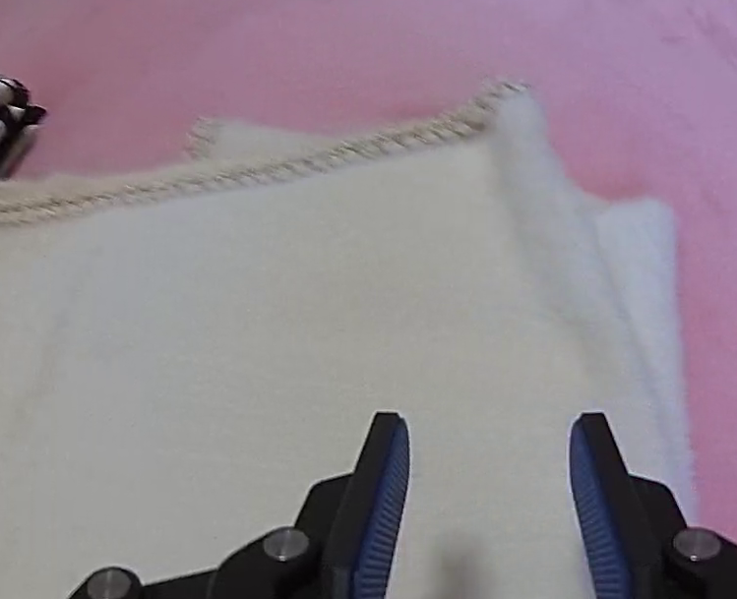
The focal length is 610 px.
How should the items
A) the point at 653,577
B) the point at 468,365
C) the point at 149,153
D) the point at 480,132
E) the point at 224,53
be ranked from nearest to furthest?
1. the point at 653,577
2. the point at 468,365
3. the point at 480,132
4. the point at 149,153
5. the point at 224,53

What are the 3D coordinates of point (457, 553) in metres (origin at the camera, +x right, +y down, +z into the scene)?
(0.024, 0.078, 0.171)

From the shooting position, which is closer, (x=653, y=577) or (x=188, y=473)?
(x=653, y=577)

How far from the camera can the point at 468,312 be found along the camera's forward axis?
0.724ft

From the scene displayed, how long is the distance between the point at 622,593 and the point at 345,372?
14.8 centimetres

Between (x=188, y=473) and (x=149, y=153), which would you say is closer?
(x=188, y=473)

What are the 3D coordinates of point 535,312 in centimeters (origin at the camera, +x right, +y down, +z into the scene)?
(6.0, 0.5, 21.3)

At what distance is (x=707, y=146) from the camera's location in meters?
0.247

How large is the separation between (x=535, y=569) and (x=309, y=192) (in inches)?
7.48

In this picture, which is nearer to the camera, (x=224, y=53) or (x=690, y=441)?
(x=690, y=441)

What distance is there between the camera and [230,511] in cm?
18.2

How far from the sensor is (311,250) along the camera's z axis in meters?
0.253

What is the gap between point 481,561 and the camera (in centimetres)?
16.7

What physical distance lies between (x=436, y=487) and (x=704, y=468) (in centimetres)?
8.6

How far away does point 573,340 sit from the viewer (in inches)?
7.93

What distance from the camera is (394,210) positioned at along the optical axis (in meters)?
0.258

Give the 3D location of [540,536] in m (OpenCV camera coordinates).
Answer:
(0.049, 0.072, 0.166)

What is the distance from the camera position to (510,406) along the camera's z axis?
195mm

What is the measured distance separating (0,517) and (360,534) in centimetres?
18.8

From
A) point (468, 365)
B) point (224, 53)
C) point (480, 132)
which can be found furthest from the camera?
point (224, 53)

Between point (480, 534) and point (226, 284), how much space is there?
0.141m

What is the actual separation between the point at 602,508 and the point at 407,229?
17.7 centimetres

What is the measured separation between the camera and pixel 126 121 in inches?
16.35
